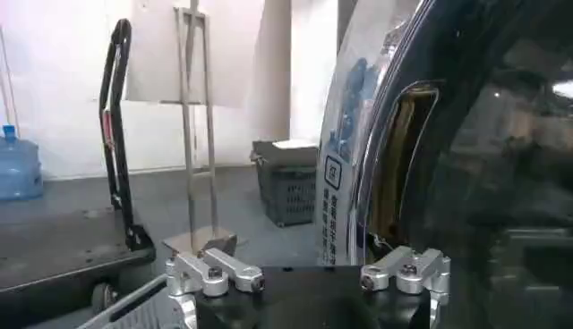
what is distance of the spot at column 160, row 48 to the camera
approx. 1.14 m

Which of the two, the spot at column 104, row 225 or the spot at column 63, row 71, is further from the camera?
the spot at column 63, row 71

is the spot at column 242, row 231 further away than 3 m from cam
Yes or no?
no

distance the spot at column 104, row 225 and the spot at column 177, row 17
approx. 0.84 m

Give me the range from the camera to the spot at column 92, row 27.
approx. 2.35 m

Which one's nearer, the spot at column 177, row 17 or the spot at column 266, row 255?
the spot at column 177, row 17

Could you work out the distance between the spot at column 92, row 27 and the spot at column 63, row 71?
approx. 0.42 m

